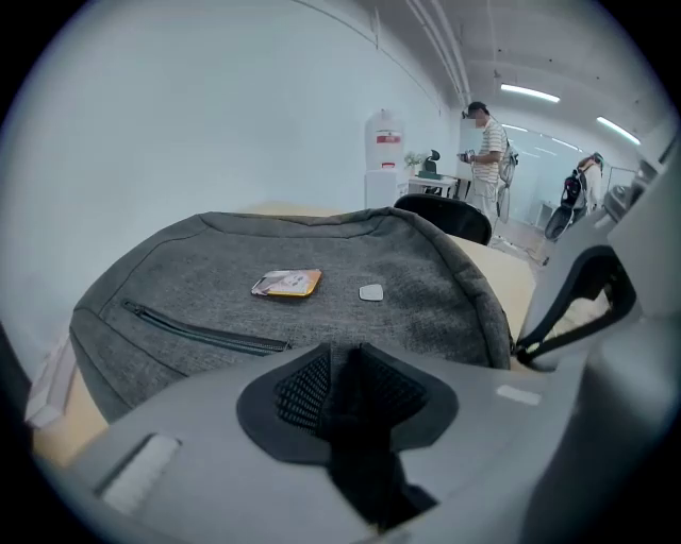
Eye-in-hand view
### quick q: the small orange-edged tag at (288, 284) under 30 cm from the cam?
Yes

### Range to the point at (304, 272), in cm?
15.6

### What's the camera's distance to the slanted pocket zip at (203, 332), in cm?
10.3

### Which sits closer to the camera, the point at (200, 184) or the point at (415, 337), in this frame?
point at (415, 337)

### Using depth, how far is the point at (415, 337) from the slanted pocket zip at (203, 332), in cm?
16.7

